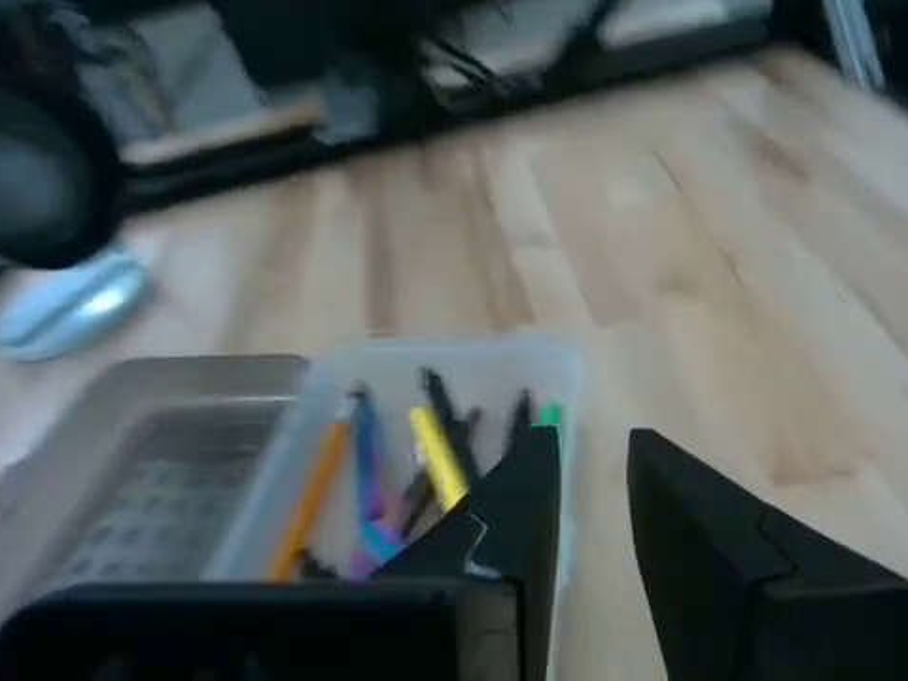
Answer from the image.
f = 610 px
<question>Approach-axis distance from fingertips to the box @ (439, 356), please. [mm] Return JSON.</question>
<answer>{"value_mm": 238}</answer>
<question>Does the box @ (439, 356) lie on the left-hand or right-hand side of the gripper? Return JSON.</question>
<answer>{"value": "left"}</answer>
